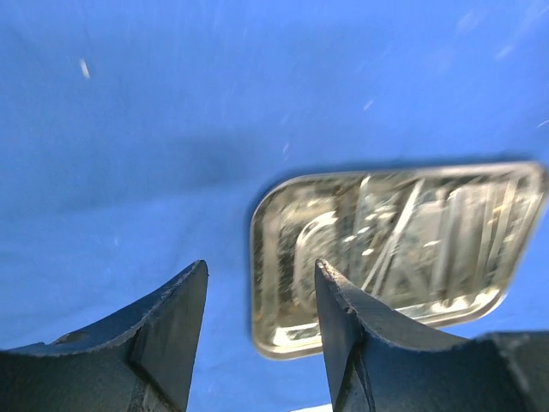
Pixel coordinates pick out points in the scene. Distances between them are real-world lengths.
**Question:** How far is point x=149, y=46 to point x=328, y=318? Tell me briefly.
**Answer:** About 16 cm.

**Question:** Distance from camera to point x=252, y=60: does it exceed 31 cm? Answer yes or no.
**Answer:** No.

**Question:** From where this photo was taken, how far away is point x=149, y=46? Tell me briefly.
**Answer:** Depth: 17 cm.

**Question:** is point x=190, y=146 behind point x=328, y=318 depth-wise
Answer yes or no.
**Answer:** Yes.

